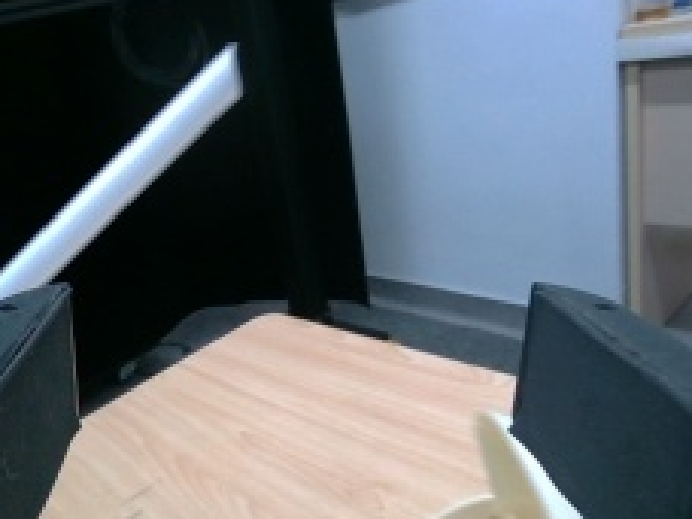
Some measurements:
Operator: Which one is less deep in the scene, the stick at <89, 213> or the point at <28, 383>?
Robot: The point at <28, 383>
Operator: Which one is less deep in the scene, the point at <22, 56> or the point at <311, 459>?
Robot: The point at <311, 459>
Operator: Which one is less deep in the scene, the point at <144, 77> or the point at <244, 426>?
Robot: The point at <244, 426>
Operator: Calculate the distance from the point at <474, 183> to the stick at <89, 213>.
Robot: 158.8 cm
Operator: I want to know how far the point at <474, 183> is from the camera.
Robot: 172.4 cm
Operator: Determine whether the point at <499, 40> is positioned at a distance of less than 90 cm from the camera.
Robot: No
